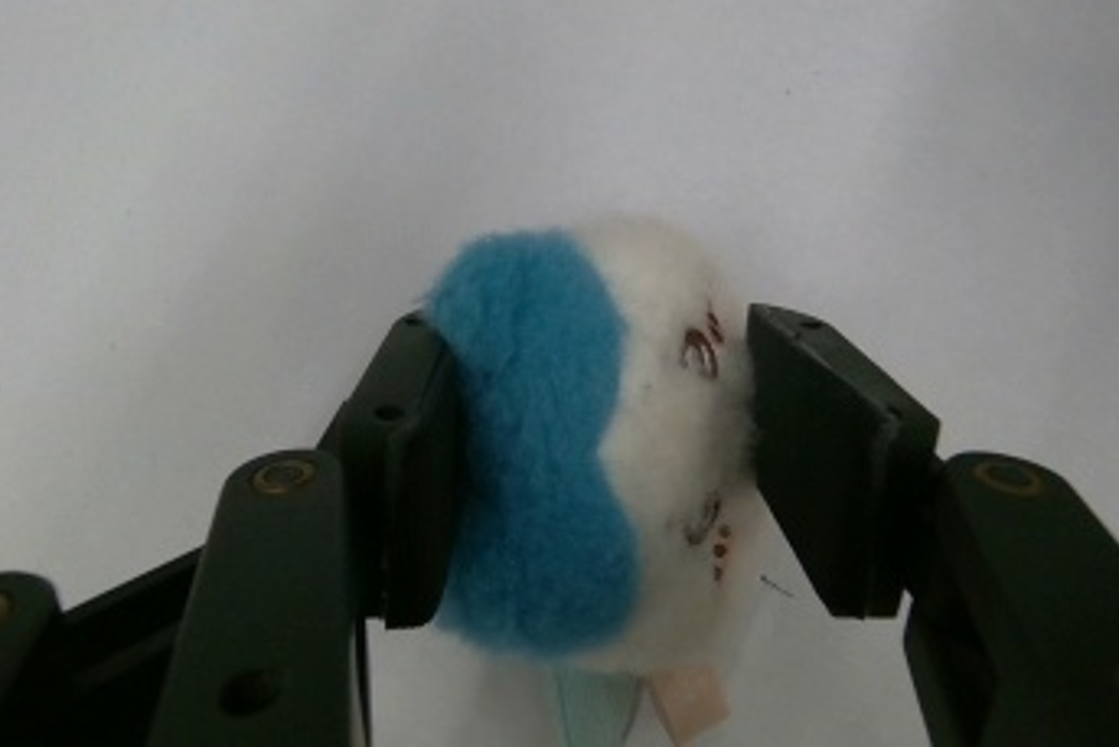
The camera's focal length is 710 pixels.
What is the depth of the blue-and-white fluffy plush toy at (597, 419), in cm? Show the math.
Actual size ≈ 4.9 cm
Edge pixels: (591, 227), (605, 670)
Size in the image = √((605 − 591)² + (670 − 227)²) = 443 px
Depth = focal length × actual size ÷ size in the image = 710 × 4.9 ÷ 443 = 7.9 cm
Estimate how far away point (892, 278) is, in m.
0.13
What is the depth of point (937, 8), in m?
0.13
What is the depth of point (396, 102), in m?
0.13
